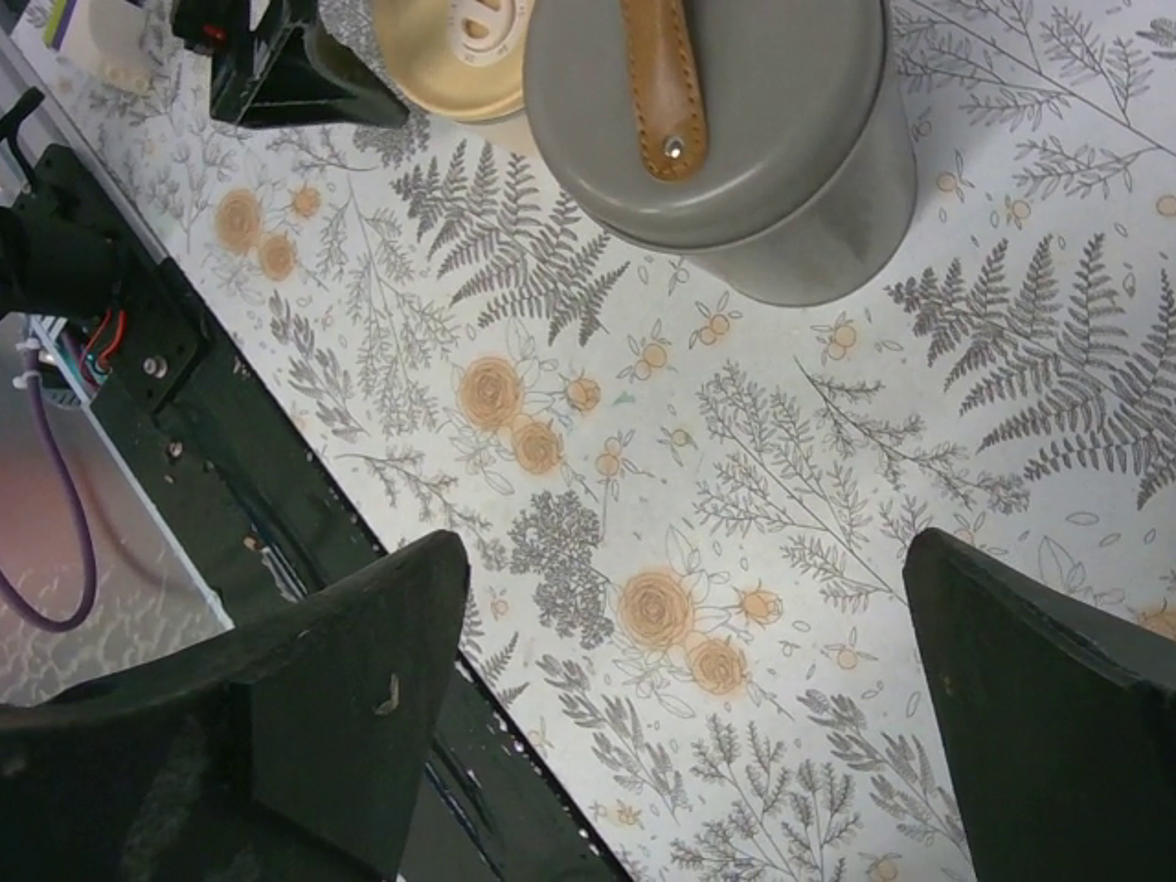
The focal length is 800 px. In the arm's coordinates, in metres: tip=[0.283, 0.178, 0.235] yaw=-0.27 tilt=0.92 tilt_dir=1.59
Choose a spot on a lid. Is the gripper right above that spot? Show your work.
Lid: at (792, 54)
Going straight down, the gripper lands at: (863, 486)
Gap right in the image ≈ 0.006 m (measured in the arm's xy plane; from this camera angle, the point appears left of the landing spot)
Gap up in the image ≈ 0.122 m
Image right, in the arm's axes = (cos(yaw), sin(yaw)) = (cos(-0.27), sin(-0.27)) = (0.964, -0.267)
Image up, in the arm's axes = (-sin(yaw), cos(yaw)) = (0.267, 0.964)
Move = gap right * image right + gap up * image up = 0.006 * (0.964, -0.267) + 0.122 * (0.267, 0.964) = (0.038, 0.116) m
New position = tip + move = (0.283, 0.178) + (0.038, 0.116) = (0.321, 0.294) m
Length of the move = sqrt(0.038^2 + 0.116^2) = 0.122 m
Lined up (within 0.02 m)? 0.122 >= 0.02, so no
